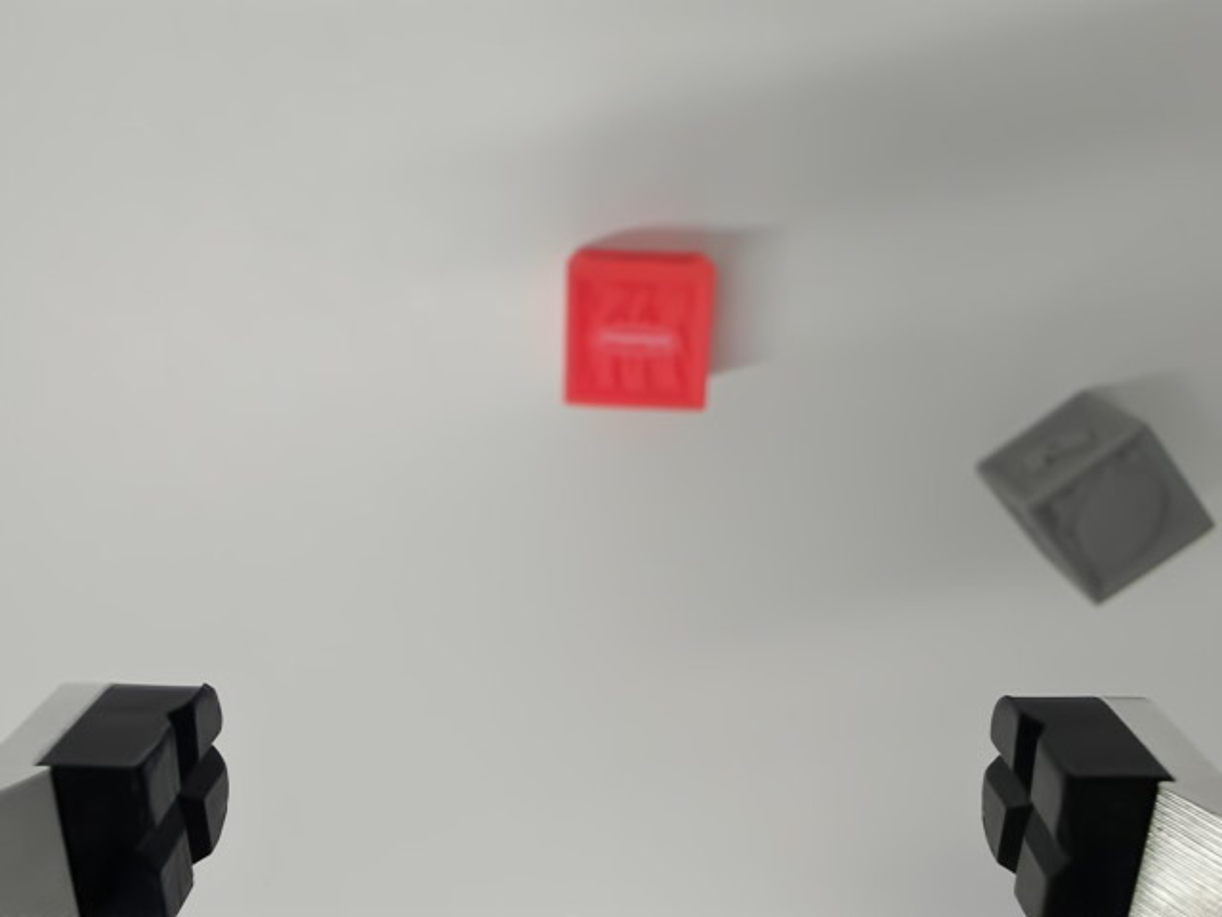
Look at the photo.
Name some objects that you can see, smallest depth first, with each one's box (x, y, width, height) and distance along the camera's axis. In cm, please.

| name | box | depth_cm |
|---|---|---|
| red cube | [565, 250, 151, 159] | 35.5 |
| gray cube | [980, 394, 232, 208] | 37.2 |

